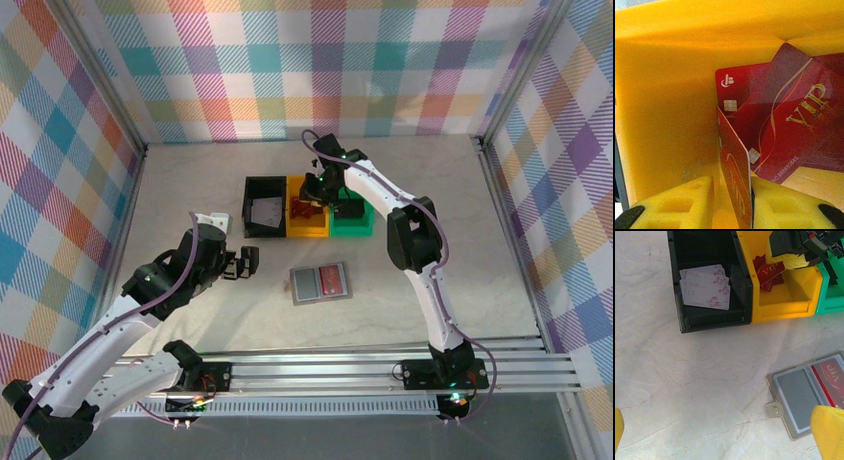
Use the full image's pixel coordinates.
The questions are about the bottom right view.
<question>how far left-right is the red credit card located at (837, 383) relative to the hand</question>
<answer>Right: 21 centimetres</answer>
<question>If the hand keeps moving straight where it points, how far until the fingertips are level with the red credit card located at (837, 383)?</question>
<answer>19 centimetres</answer>
